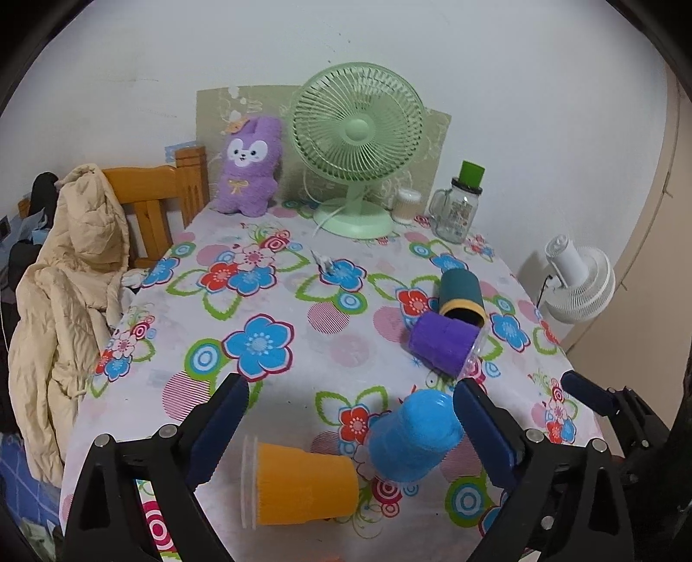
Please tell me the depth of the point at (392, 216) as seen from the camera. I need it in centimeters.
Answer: 60 cm or so.
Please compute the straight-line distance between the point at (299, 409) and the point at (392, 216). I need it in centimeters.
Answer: Somewhere around 50 cm.
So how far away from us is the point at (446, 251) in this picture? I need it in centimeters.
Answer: The camera is 53 cm from the point at (446, 251).
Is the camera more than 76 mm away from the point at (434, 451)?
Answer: yes
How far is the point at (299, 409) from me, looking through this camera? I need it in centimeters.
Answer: It's about 24 cm away.
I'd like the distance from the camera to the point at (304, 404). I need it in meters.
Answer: Maybe 0.25 m.
